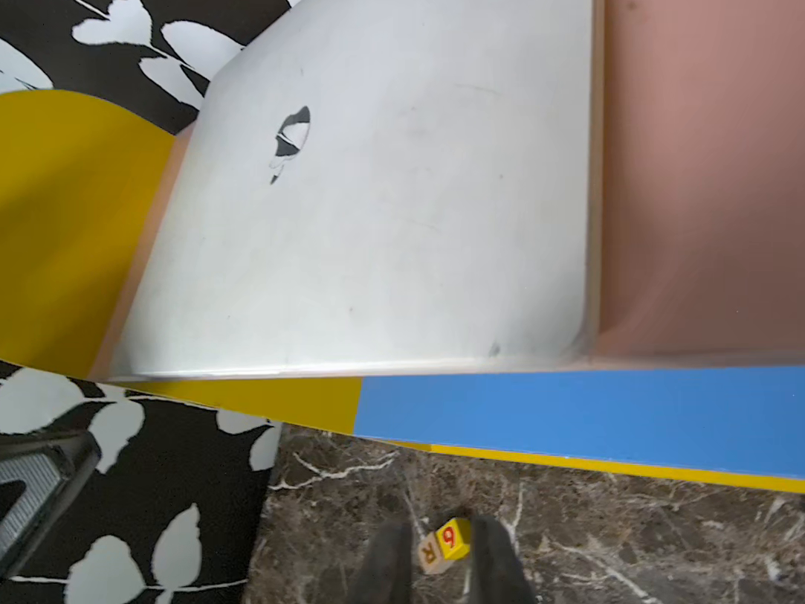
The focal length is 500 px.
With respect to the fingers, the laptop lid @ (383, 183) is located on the left.
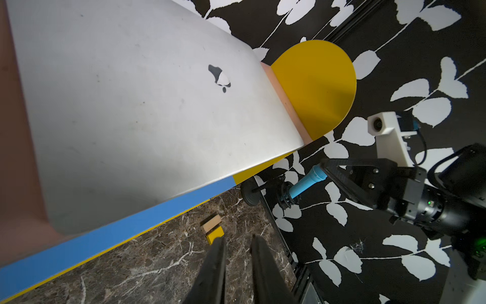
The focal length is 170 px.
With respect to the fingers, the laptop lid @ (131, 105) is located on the left.
